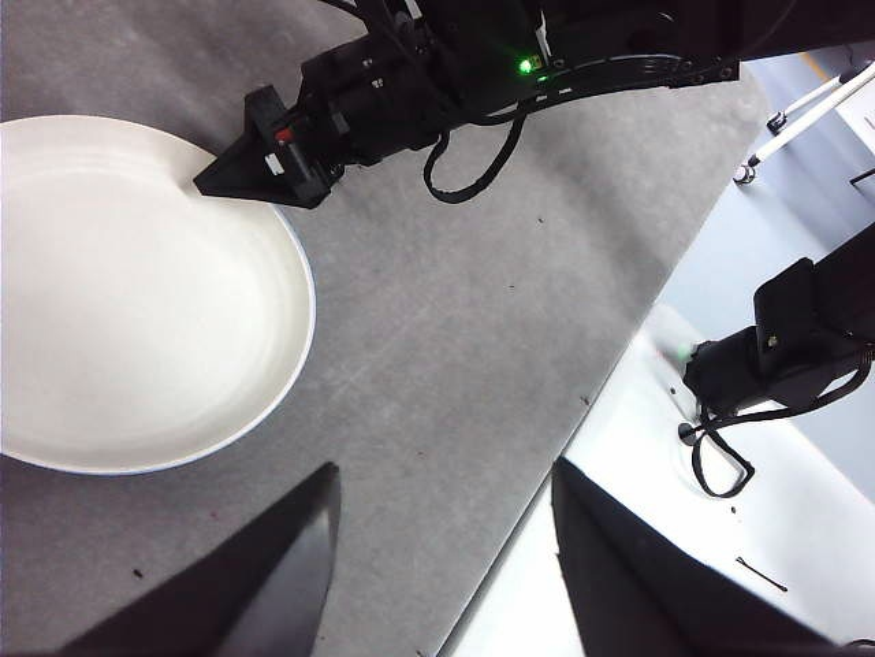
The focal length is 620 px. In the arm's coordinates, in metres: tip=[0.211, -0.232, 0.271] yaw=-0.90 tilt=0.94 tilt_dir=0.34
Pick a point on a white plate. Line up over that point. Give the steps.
White plate: pixel (159, 301)
Spot straight below the gripper: (252, 604)
Offset right in the picture ≈ -0.076 m
Offset up in the picture ≈ 0.147 m
Picture right, in the arm's axes = (cos(yaw), sin(yaw)) = (cos(-0.90), sin(-0.90)) = (0.622, -0.783)
Picture up, in the arm's axes = (-sin(yaw), cos(yaw)) = (0.783, 0.622)
Move = offset right * picture right + offset up * picture up = -0.076 * (0.622, -0.783) + 0.147 * (0.783, 0.622) = (0.068, 0.151) m
Target = tip + move = (0.211, -0.232) + (0.068, 0.151) = (0.279, -0.081) m
Distance to move = sqrt(0.068^2 + 0.151^2) = 0.166 m
Lined up before the move (within 0.02 m)? 0.166 >= 0.02, so no
